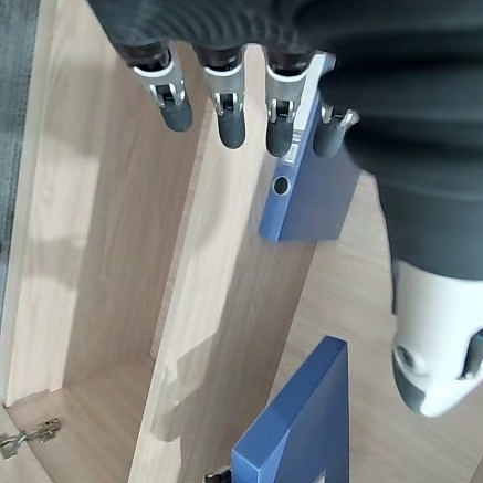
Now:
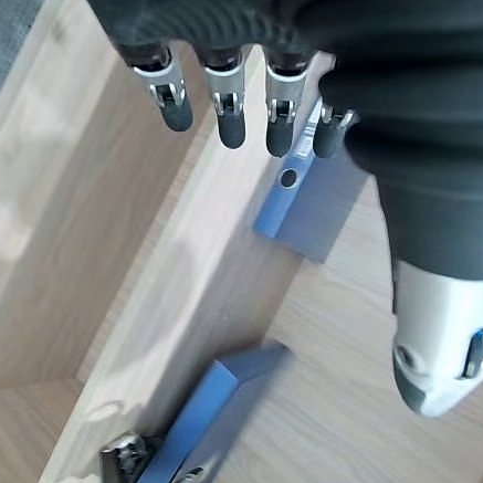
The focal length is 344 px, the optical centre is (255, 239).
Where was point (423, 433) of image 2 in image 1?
hidden
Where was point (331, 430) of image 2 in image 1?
[365, 383]
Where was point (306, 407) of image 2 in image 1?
hidden
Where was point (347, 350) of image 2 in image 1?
[371, 314]
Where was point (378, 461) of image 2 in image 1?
hidden
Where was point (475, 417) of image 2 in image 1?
out of view
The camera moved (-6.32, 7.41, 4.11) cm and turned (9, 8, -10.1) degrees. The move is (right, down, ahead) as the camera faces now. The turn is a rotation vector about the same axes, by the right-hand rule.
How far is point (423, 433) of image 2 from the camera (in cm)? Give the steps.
Match in image 1: hidden, so can't triangulate
Depth ≈ 48.4 cm
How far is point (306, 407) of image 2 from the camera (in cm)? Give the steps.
Match in image 1: hidden, so can't triangulate
Depth ≈ 57.1 cm
